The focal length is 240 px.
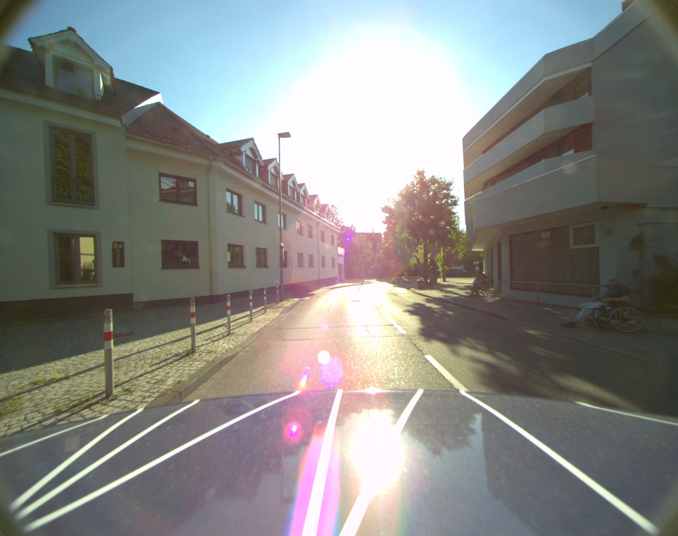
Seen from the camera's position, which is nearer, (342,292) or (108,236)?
(108,236)

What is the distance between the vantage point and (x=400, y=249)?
131ft

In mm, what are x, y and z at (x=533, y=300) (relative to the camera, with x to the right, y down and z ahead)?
(8006, 1239, 9883)

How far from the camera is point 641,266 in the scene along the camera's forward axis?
742cm

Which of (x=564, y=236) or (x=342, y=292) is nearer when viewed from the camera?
(x=564, y=236)

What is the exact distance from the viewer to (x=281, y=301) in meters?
11.7

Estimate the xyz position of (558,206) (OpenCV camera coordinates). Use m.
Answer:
(6.87, -2.02, 7.51)

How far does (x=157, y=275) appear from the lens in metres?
9.92

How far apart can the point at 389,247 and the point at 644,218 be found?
32403 millimetres

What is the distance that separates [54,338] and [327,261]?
22740 millimetres

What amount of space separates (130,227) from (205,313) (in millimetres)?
4466

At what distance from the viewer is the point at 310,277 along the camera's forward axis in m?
22.9

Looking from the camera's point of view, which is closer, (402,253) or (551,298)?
(551,298)

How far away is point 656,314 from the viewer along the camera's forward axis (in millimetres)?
7379

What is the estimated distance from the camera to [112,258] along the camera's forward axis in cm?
900

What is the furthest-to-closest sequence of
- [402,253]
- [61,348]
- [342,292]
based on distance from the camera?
1. [402,253]
2. [342,292]
3. [61,348]

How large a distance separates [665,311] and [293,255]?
18.3 meters

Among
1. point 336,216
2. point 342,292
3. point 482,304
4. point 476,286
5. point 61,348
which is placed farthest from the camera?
point 336,216

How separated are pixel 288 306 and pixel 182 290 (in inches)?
183

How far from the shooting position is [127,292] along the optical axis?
9.33 meters

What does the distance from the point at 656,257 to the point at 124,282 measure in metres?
18.5

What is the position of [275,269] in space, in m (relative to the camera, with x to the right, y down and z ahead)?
(-4.52, -0.10, 16.63)

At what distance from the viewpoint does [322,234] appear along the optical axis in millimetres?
27660
